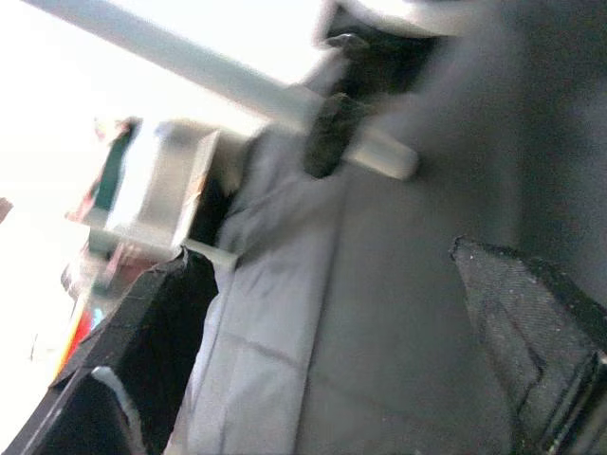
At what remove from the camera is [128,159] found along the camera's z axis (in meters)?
0.870

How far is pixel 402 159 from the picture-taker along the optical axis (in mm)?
276

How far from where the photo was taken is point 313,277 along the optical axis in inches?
16.08

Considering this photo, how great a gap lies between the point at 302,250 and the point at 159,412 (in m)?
0.388

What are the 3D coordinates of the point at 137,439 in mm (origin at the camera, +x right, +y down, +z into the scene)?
(-28, 35, 64)

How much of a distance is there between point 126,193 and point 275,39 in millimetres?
458

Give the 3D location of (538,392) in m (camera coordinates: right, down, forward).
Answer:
(0.040, 0.029, 0.067)

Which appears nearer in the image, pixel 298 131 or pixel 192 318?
pixel 192 318

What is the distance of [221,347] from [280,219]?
0.250 meters

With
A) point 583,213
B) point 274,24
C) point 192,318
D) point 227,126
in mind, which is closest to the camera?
point 192,318

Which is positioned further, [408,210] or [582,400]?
[408,210]

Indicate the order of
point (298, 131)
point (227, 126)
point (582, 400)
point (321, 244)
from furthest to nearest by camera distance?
point (227, 126) > point (321, 244) > point (298, 131) > point (582, 400)

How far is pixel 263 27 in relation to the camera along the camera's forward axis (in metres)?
0.601

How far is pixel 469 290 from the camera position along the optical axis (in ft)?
0.309

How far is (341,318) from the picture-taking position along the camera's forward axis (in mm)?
333

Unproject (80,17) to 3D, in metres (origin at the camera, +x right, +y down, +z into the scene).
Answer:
(-0.109, -0.101, 0.185)

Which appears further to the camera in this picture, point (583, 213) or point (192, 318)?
point (583, 213)

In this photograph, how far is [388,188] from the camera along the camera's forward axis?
0.316 meters

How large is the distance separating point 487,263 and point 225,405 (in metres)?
0.531

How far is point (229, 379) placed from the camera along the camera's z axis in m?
0.554

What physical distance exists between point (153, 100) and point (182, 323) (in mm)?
885

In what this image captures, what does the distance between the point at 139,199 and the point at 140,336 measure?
0.837 metres

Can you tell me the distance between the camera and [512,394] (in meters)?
0.075
